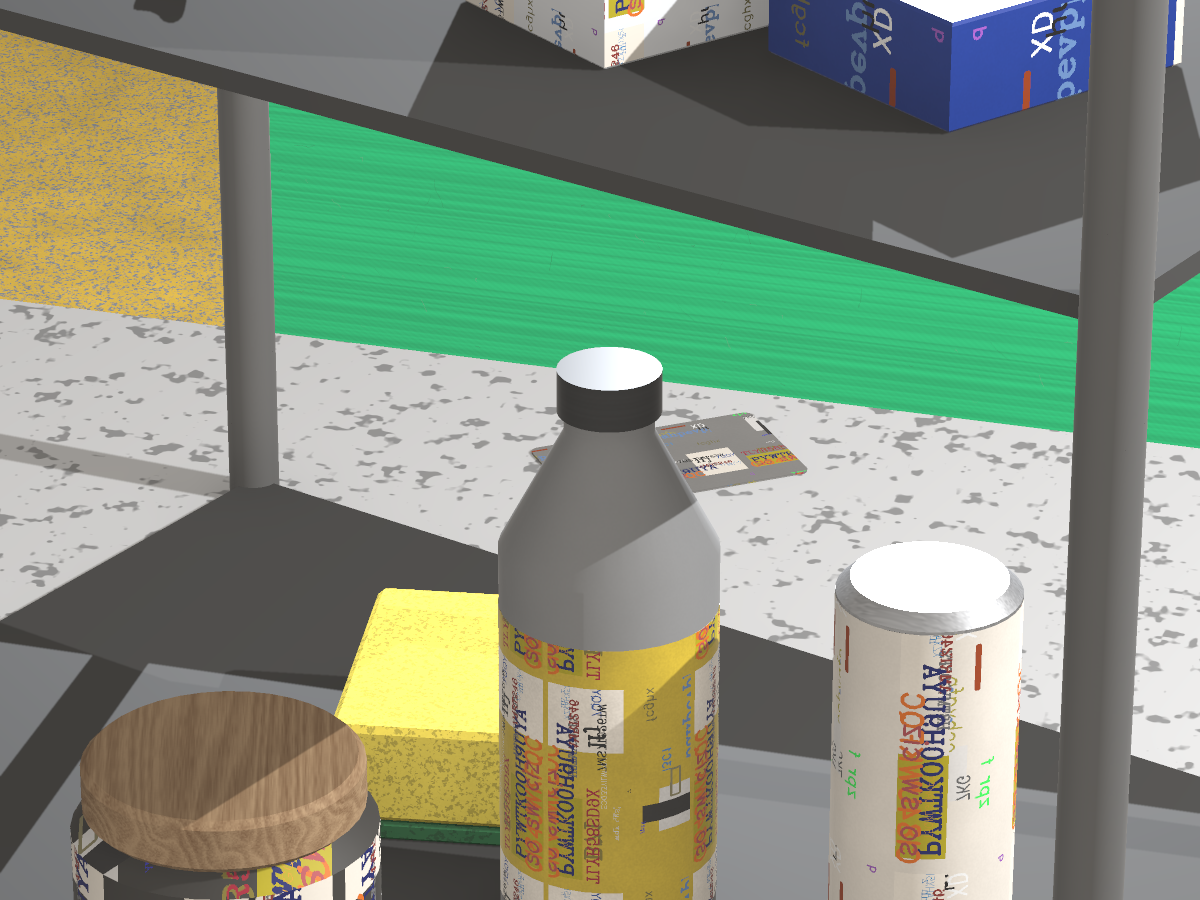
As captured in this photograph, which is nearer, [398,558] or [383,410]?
[398,558]

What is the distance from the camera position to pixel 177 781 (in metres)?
1.336

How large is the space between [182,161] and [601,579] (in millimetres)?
2846

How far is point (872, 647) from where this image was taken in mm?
1449

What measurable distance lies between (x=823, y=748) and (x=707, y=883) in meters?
0.133

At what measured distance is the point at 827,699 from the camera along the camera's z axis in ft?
5.519

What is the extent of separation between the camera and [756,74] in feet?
4.462

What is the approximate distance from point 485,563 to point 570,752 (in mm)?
284

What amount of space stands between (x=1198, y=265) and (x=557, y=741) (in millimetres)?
311

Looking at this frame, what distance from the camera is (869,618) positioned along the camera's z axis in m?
1.447

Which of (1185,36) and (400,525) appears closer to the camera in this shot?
(1185,36)

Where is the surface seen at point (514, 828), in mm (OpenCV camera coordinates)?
(-25, 110, 1519)

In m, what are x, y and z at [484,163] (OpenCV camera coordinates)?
(-0.050, -0.124, 2.265)

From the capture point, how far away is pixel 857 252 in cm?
126.4

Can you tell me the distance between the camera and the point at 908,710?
4.764 ft

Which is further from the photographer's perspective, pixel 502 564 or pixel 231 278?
pixel 231 278

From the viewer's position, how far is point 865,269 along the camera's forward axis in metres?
2.233

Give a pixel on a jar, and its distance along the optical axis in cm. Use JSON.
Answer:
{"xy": [226, 804], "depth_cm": 132.5}
